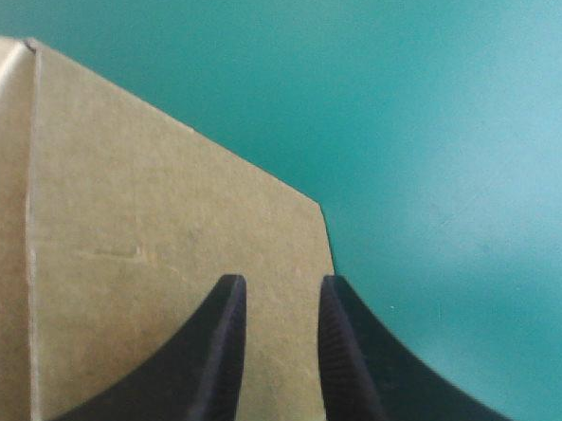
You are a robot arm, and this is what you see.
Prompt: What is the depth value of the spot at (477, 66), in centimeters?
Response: 23.6

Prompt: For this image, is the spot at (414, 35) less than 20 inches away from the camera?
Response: Yes.

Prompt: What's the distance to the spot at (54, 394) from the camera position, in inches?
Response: 3.5

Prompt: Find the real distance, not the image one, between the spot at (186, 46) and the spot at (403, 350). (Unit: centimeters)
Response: 29.7

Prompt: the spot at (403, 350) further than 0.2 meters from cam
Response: No.

